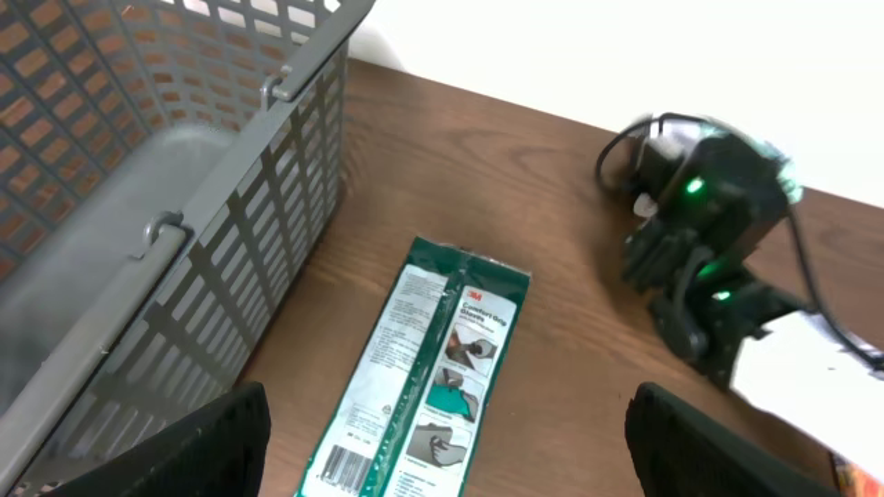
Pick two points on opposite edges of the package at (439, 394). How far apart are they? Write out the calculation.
Actual size ≈ 13.0 cm
Edges: (358, 364), (483, 411)
Size in pixels = sqrt((483 - 358)^2 + (411 - 364)^2) = 134 px
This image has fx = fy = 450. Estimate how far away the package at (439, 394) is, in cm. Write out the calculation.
Depth = focal length * actual size / size in pixels = 450 * 13.0 / 134 = 43.7 cm
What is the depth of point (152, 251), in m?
0.182
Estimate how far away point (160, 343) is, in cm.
23.4
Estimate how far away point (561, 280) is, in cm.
52.5
